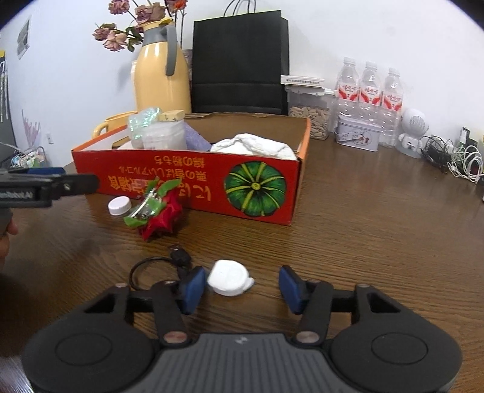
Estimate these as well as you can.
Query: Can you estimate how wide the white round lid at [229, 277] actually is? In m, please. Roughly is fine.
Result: about 0.03 meters
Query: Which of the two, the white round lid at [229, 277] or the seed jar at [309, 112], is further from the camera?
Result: the seed jar
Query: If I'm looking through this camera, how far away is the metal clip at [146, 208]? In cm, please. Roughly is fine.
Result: about 20 centimeters
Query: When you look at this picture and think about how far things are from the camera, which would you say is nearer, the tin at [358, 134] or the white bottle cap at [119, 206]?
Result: the white bottle cap
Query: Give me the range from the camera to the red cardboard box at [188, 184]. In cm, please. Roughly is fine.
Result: about 23 centimeters
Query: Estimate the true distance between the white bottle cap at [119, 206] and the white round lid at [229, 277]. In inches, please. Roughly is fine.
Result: about 7 inches
